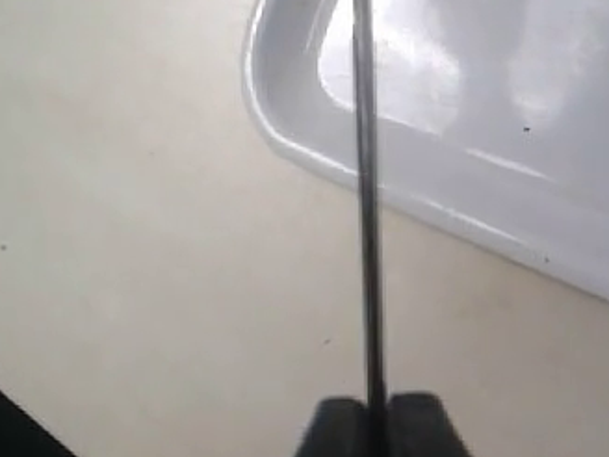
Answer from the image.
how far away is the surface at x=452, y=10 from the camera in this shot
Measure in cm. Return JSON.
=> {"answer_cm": 22.8}
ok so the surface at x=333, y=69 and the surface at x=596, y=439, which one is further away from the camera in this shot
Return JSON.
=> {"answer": "surface at x=333, y=69"}
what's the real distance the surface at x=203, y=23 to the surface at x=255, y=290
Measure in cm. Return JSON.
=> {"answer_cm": 8.5}
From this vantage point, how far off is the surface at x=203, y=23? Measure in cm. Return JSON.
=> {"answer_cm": 28.2}
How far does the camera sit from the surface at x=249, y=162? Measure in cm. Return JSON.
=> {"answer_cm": 26.6}
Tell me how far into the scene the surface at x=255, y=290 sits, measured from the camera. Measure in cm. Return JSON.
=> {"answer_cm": 26.0}
